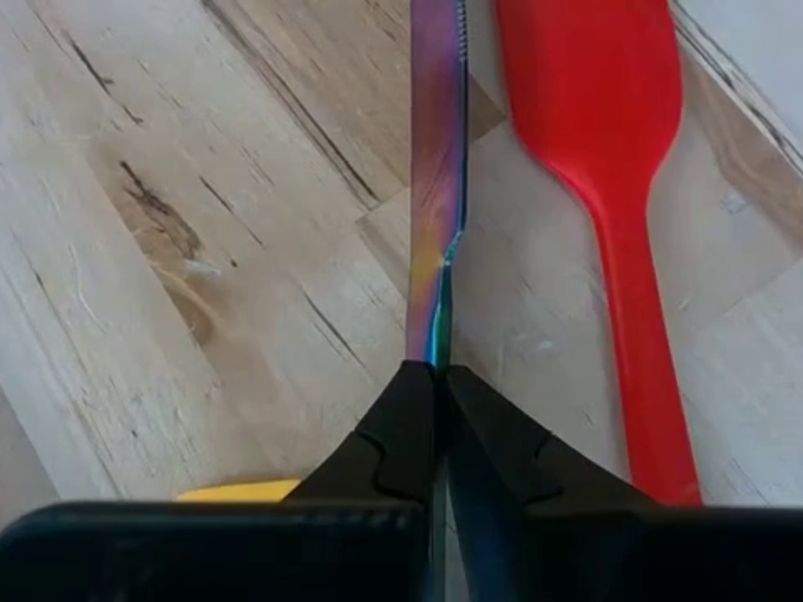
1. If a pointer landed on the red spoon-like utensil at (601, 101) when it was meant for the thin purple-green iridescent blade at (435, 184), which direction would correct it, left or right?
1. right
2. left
2
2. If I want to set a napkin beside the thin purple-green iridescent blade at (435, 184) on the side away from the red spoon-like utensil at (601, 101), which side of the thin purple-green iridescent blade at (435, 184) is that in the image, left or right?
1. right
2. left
2
